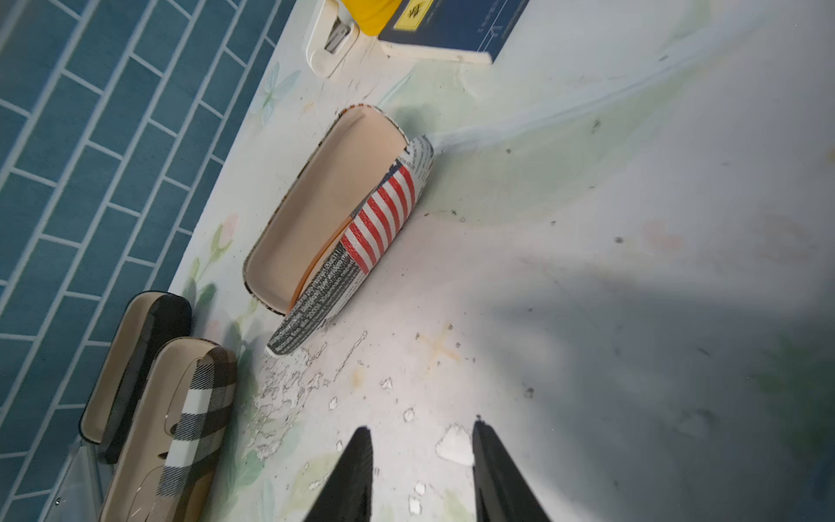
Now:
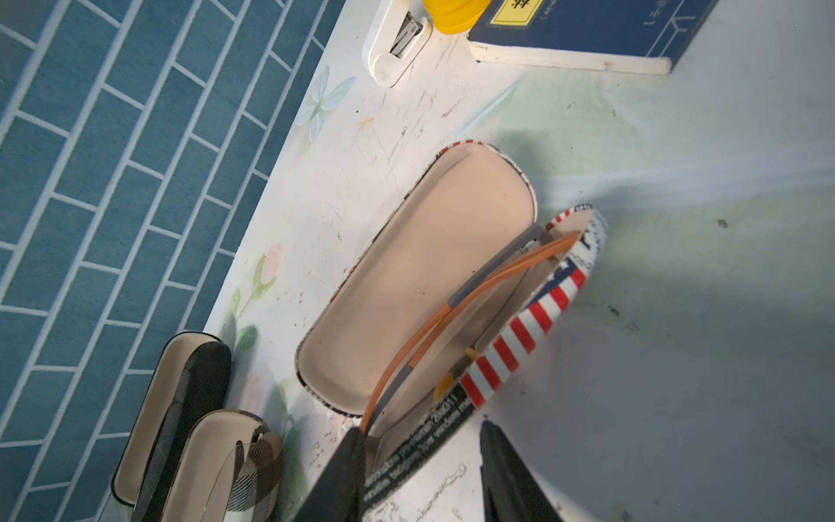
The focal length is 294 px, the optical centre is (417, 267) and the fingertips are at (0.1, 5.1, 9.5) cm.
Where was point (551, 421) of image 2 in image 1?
[416, 285]
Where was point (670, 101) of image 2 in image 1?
[493, 80]
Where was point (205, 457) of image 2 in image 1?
[168, 378]
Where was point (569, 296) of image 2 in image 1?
[399, 181]
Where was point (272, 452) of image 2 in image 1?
[226, 356]
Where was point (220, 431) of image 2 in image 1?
[181, 355]
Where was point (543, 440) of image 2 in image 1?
[412, 299]
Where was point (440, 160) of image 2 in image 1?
[342, 118]
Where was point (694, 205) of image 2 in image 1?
[497, 142]
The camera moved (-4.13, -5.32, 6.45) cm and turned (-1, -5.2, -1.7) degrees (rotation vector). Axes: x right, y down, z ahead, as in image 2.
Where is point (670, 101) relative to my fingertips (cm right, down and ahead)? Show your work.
In image 1: (493, 80)
Lens distortion: small
Corrected for the turn = (493, 80) rotated by (1, 5.2, 1.7) degrees = (529, 70)
Shift in x = 529 - 670 = -141 px
Pixels from centre = 529 - 417 = 112 px
Depth = (focal length × move right - pixels from centre × move ahead) / shift = (294 × (-4.13) - 112 × 6.45) / (-141) = (-1214.22 - 722.4) / (-141) = -1936.62 / (-141) = 13.7 cm
Right of the camera ≈ 11.8 cm
Down from the camera ≈ -7.3 cm
Offset = (right, down, depth) - fingertips = (11.8, -7.3, 13.7) - (0.1, 5.1, 9.5) = (11.7, -12.4, 4.2) cm
Would the fingertips close on that exact spot? no
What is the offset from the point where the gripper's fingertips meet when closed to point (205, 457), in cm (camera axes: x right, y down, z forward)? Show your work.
In image 1: (168, 378)
Lens distortion: small
Corrected for the turn = (168, 378) rotated by (1, 5.2, 1.7) degrees = (209, 358)
Shift in y = 358 - 457 = -99 px
Pixels from centre = 358 - 267 = 91 px
Depth = (focal length × move down - pixels from centre × move ahead) / shift = (294 × (-5.32) - 91 × 6.45) / (-99) = (-1564.08 - 586.95) / (-99) = -2151.03 / (-99) = 21.7 cm
Right of the camera ≈ -15.8 cm
Down from the camera ≈ 13.2 cm
Offset = (right, down, depth) - fingertips = (-15.8, 13.2, 21.7) - (0.1, 5.1, 9.5) = (-15.9, 8.1, 12.2) cm
Would the fingertips close on that exact spot? no
